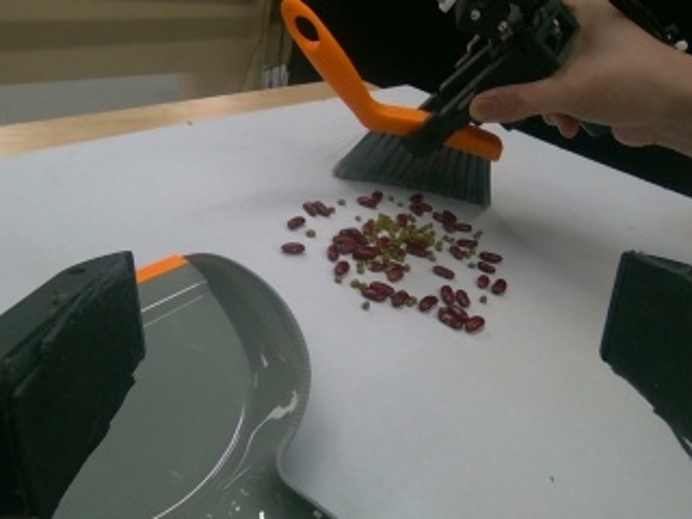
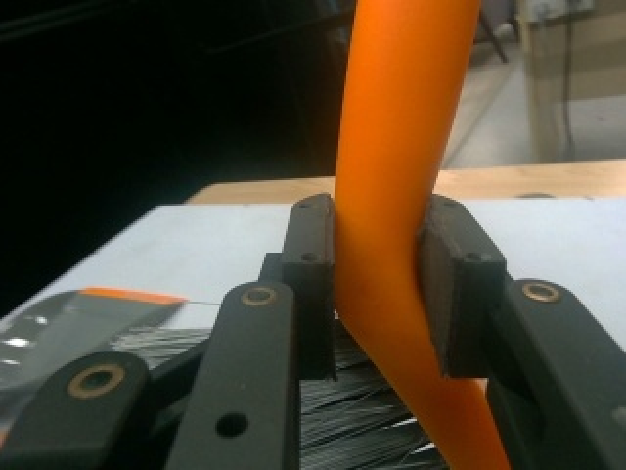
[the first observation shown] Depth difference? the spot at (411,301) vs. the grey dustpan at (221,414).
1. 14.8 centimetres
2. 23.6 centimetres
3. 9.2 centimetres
3. 9.2 centimetres
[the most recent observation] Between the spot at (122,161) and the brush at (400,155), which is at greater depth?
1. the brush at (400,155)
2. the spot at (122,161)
2. the spot at (122,161)
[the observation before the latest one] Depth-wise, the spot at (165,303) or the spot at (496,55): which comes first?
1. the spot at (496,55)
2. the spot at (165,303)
2. the spot at (165,303)
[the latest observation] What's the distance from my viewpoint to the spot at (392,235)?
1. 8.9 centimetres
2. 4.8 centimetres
1. 8.9 centimetres
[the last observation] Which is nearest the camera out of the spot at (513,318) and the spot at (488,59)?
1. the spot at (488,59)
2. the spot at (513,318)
2. the spot at (513,318)
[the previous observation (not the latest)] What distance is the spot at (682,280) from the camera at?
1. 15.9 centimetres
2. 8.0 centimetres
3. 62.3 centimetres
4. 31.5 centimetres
2. 8.0 centimetres
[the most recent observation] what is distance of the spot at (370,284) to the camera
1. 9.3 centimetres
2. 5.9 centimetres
1. 9.3 centimetres
